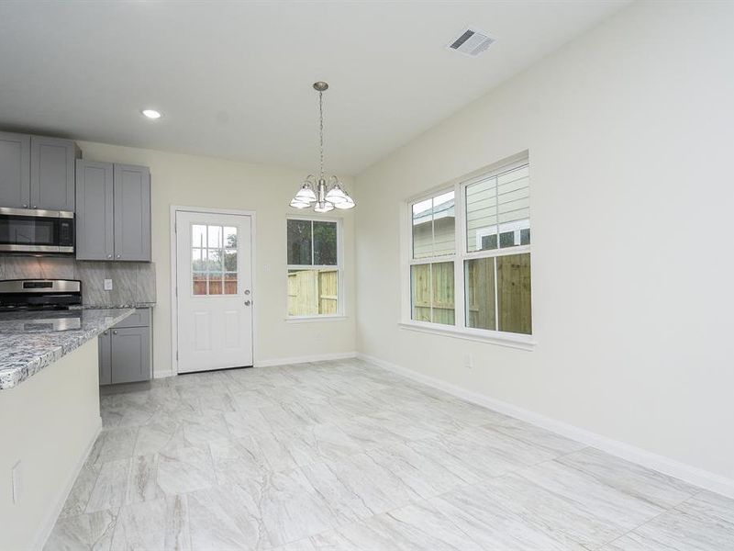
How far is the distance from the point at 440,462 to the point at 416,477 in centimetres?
25

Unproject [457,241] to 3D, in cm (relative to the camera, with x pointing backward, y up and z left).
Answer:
(-395, 34, -90)

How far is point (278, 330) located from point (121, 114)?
3067 millimetres

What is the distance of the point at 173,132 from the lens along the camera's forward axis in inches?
164

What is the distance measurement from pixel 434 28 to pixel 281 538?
3.08 m

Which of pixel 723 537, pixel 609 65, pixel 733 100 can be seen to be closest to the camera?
pixel 723 537

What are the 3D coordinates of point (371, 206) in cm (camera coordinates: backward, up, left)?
(-549, 98, -5)

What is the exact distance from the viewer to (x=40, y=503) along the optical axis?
1.63 metres

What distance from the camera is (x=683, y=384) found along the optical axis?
225 cm

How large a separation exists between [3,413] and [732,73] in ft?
11.7

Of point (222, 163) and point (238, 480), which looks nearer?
point (238, 480)

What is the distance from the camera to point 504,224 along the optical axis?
3479 millimetres

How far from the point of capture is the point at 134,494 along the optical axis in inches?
79.1

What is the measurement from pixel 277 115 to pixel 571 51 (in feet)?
8.31

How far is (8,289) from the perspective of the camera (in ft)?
12.3

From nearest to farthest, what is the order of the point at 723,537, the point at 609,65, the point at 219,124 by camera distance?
the point at 723,537 → the point at 609,65 → the point at 219,124

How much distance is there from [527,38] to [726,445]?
2.73m

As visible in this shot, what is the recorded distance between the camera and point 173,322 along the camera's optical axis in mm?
4707

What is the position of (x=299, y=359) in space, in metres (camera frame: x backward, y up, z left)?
(-5.43, -1.18, 0.95)

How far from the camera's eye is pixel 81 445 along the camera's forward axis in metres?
2.32

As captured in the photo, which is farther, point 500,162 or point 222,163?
point 222,163

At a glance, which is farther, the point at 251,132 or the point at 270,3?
the point at 251,132

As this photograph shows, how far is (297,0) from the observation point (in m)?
2.33
